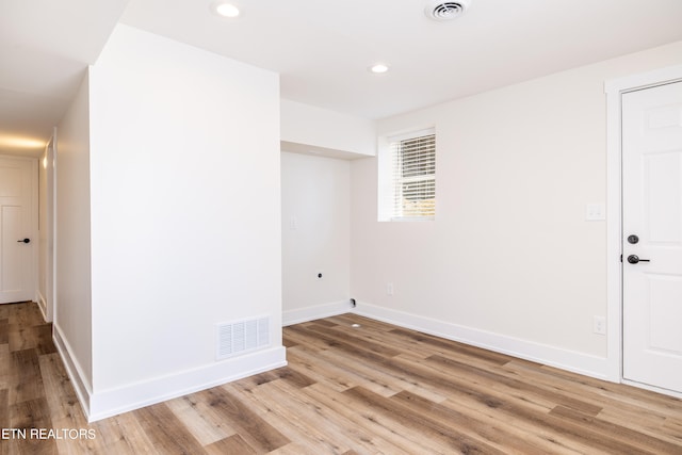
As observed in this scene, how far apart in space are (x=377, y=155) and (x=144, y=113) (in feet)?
8.97

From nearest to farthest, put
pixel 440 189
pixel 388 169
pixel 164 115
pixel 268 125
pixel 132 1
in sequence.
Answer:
pixel 132 1 → pixel 164 115 → pixel 268 125 → pixel 440 189 → pixel 388 169

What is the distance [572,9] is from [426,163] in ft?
7.28

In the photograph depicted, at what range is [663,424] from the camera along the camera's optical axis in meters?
2.18

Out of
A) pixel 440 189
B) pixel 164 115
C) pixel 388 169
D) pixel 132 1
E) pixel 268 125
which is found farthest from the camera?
pixel 388 169

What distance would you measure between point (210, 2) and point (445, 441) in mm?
2657

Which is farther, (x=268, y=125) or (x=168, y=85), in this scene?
(x=268, y=125)

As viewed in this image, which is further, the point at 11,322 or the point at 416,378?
the point at 11,322

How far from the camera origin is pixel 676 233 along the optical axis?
2.55 metres

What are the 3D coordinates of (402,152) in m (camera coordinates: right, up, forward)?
(0.73, 0.89, 4.56)

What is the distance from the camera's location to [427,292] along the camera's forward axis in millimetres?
4043

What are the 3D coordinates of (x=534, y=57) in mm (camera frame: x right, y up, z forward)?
(1390, 1225, 2746)

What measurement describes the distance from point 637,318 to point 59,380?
417cm

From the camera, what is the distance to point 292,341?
3705 mm

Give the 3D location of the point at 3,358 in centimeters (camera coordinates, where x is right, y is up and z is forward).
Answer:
(-286, -111, 324)

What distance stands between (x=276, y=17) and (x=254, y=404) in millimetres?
2352

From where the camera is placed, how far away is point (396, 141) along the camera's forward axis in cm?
456

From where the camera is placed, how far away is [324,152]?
4.38 m

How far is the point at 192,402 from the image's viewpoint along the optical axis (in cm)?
245

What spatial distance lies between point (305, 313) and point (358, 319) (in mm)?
645

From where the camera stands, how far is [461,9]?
2104mm

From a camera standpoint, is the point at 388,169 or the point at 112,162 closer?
the point at 112,162

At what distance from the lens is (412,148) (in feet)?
14.5
